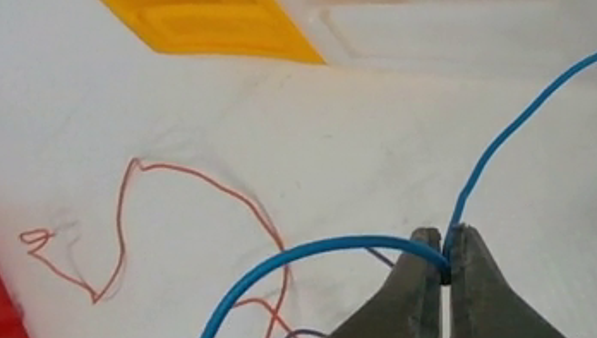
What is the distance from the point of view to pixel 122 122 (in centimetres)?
46.1

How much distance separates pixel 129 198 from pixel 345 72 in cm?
19.2

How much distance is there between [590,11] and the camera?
0.182 m

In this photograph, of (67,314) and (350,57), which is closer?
(350,57)

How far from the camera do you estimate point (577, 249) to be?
9.33 inches

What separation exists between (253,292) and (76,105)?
200 millimetres

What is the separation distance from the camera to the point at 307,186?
0.340 metres

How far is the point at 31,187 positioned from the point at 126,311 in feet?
0.466

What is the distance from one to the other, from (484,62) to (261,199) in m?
0.164

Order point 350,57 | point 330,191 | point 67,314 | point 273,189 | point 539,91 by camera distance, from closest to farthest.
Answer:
point 539,91
point 350,57
point 330,191
point 273,189
point 67,314

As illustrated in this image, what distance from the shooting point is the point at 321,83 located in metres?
0.330

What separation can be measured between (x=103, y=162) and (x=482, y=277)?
1.314 ft

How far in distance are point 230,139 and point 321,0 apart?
0.136m

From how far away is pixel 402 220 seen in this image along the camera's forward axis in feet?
0.976

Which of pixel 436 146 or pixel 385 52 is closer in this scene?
pixel 385 52

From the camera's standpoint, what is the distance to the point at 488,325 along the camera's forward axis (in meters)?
0.089

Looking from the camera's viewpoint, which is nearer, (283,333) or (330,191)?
(330,191)

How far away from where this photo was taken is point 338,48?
0.887 ft

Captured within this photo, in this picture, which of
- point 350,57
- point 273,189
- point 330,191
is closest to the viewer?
point 350,57

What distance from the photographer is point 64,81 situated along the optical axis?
20.31 inches

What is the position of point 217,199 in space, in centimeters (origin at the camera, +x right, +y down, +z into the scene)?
(-3.9, 1.6, 39.4)

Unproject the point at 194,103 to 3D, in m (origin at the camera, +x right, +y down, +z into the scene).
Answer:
(-0.052, -0.034, 0.406)

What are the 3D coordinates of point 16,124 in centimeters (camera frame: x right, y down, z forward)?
(-19.5, -3.2, 57.6)
